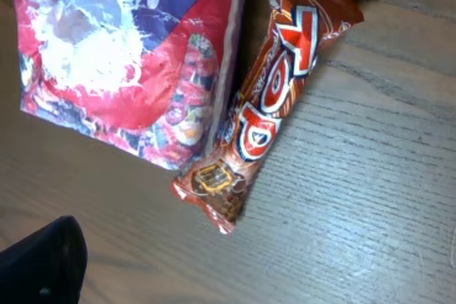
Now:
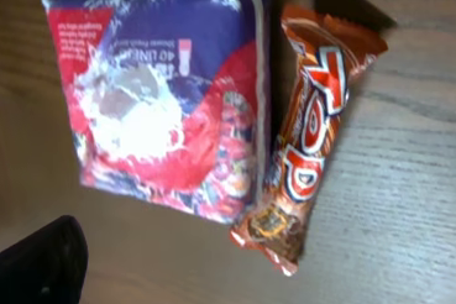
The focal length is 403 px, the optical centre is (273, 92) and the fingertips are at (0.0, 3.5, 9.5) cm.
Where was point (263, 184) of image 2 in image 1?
[215, 138]
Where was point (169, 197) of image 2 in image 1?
[115, 135]
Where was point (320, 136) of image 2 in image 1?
[281, 96]
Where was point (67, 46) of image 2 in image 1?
out of view
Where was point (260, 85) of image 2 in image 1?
[229, 35]
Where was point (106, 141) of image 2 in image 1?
[56, 66]
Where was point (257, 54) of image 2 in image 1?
[232, 1]
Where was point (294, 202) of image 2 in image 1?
[243, 160]
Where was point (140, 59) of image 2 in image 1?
out of view
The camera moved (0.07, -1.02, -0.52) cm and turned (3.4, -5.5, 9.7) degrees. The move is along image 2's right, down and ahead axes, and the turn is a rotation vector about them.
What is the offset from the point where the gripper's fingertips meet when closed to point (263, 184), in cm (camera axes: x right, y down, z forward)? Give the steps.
Same point in image 1: (215, 138)
Lens distortion: small
With the camera's turn undone = (215, 138) rotated by (-3.4, 5.5, -9.7) degrees = (264, 168)
Disparity in y = 168 − 184 = -16 px
Pixels from centre = 168 − 92 = 76 px
Depth = (focal length × move down − pixels from centre × move ahead) ÷ disparity = (403 × (-1.02) − 76 × (-0.52)) ÷ (-16) = (-411.06 − (-39.52)) ÷ (-16) = -371.54 ÷ (-16) = 23.2 cm
Right of the camera = (x − centre x) × depth ÷ focal length = (263 − 273) × 23.2 ÷ 403 = -0.6 cm
Down from the camera = (y − centre y) × depth ÷ focal length = (184 − 92) × 23.2 ÷ 403 = 5.3 cm
From the fingertips = (right, down, depth) − fingertips = (-0.6, 5.3, 23.2) − (0.0, 3.5, 9.5) = (-0.6, 1.8, 13.7) cm
If I closed now, would that point be between the fingertips? no
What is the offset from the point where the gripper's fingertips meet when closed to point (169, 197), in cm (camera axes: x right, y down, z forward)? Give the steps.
Same point in image 1: (115, 135)
Lens distortion: small
With the camera's turn undone = (115, 135) rotated by (-3.4, 5.5, -9.7) degrees = (168, 180)
Disparity in y = 180 − 197 = -17 px
Pixels from centre = 180 − 92 = 88 px
Depth = (focal length × move down − pixels from centre × move ahead) ÷ disparity = (403 × (-1.02) − 88 × (-0.52)) ÷ (-17) = (-411.06 − (-45.76)) ÷ (-17) = -365.3 ÷ (-17) = 21.5 cm
Right of the camera = (x − centre x) × depth ÷ focal length = (169 − 273) × 21.5 ÷ 403 = -5.5 cm
Down from the camera = (y − centre y) × depth ÷ focal length = (197 − 92) × 21.5 ÷ 403 = 5.6 cm
From the fingertips = (right, down, depth) − fingertips = (-5.5, 5.6, 21.5) − (0.0, 3.5, 9.5) = (-5.5, 2.1, 12.0) cm
If I closed now, would that point be between the fingertips? no
